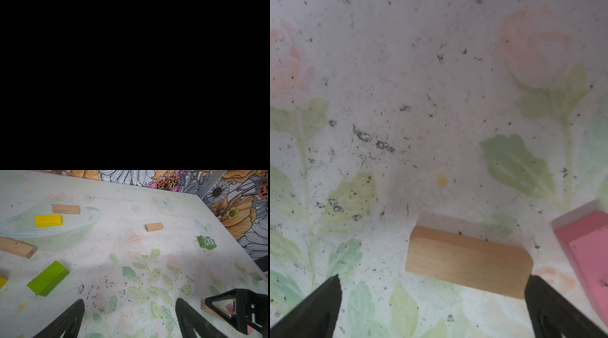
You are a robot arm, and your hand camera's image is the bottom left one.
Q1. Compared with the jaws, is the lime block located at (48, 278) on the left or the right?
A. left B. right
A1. A.

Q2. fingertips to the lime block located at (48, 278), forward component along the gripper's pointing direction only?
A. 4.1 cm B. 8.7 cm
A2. B.

